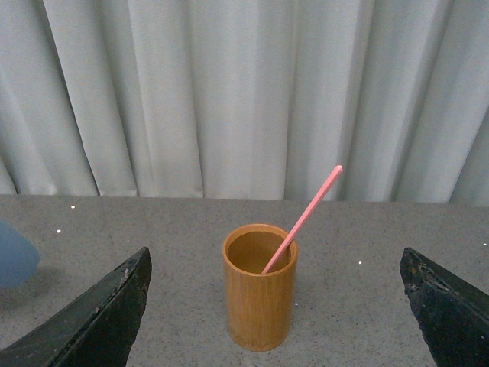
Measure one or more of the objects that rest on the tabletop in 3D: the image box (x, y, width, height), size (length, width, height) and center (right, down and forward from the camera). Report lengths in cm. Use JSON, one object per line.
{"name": "orange brown cup", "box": [222, 224, 77, 127], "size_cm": [8.1, 7.6, 12.6], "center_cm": [1.6, 12.6, 35.8]}

